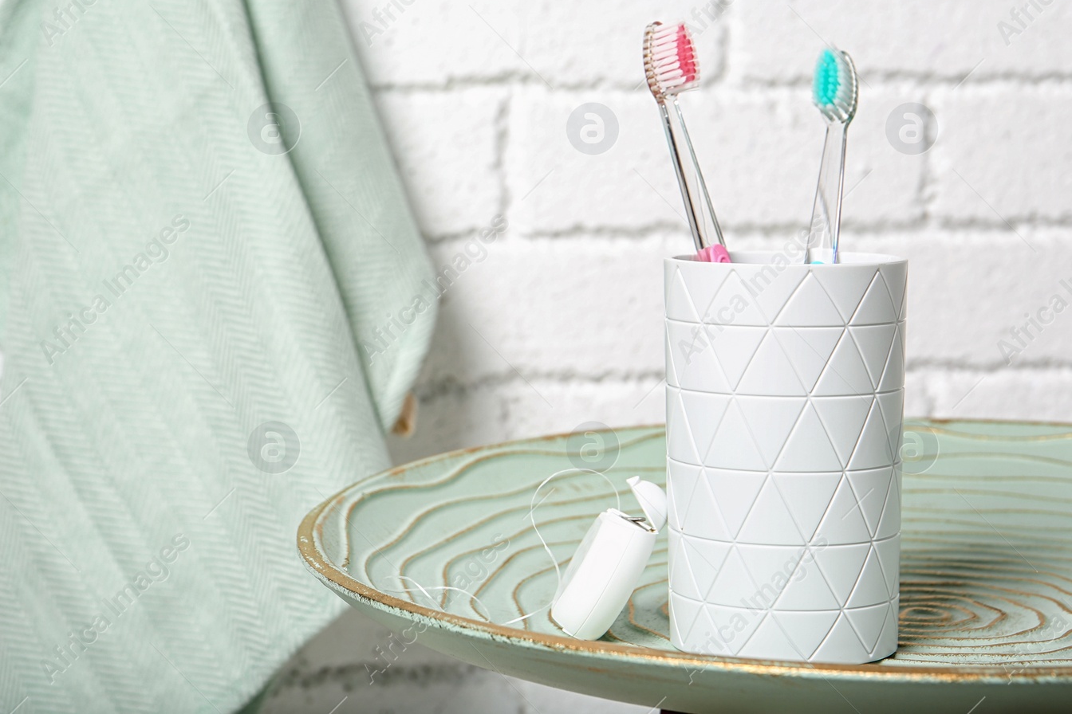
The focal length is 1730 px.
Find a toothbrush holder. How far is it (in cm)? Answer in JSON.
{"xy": [784, 454], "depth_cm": 45.6}
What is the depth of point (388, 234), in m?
0.68
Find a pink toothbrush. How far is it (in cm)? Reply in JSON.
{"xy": [665, 89], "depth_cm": 48.1}
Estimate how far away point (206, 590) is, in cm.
64.5
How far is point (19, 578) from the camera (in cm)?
65.6
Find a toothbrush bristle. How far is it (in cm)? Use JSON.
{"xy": [669, 60], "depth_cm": 47.5}
